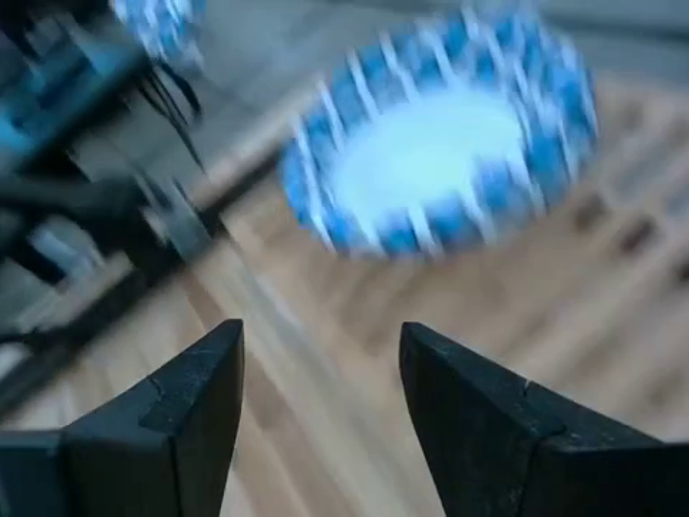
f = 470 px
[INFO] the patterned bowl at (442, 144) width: 6.9 in.
